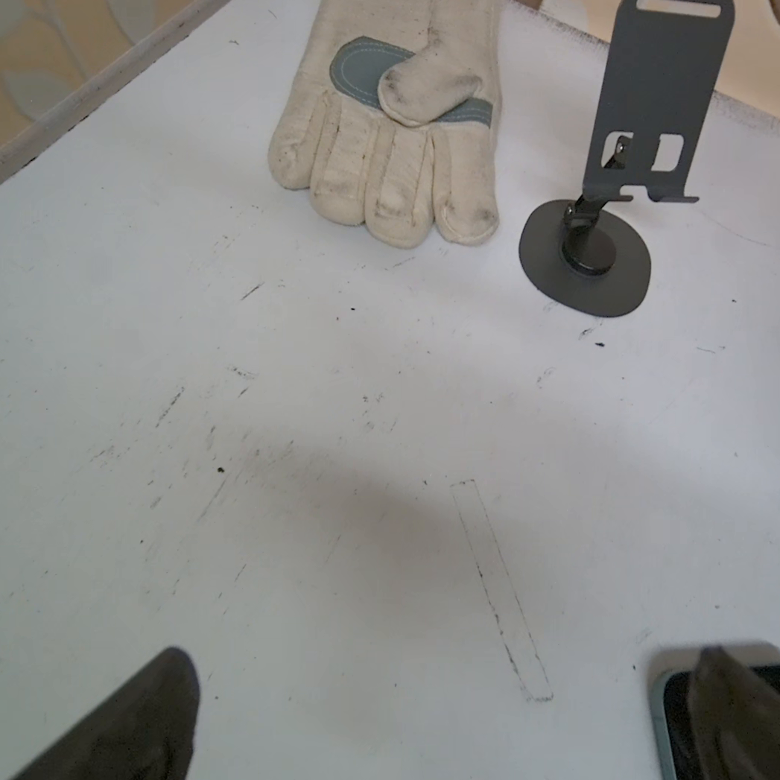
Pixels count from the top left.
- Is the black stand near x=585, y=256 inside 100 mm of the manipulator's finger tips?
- No
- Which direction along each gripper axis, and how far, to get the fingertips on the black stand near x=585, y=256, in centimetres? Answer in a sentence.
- Using the gripper's own axes, the move from the fingertips to the black stand near x=585, y=256 is 8.3 cm right, 2.1 cm up and 23.7 cm forward.
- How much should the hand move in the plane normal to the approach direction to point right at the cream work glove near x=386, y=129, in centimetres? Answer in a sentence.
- To line the gripper up with the cream work glove near x=386, y=129 in its own frame, it should move 3.6 cm left and 8.5 cm up.
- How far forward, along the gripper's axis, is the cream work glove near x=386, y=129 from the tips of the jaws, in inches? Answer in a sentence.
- Measured along the approach axis, the fingertips are short of the cream work glove near x=386, y=129 by 10.9 in.
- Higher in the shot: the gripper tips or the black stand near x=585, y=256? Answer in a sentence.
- The black stand near x=585, y=256 is higher in the shot.
